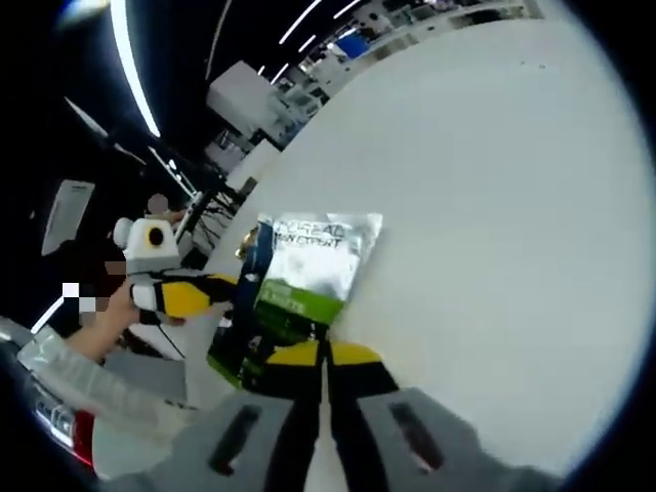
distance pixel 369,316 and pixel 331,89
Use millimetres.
3097 millimetres or so.
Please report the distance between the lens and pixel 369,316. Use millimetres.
I'd say 114 millimetres.
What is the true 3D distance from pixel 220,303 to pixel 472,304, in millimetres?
Around 324 millimetres, point to point.
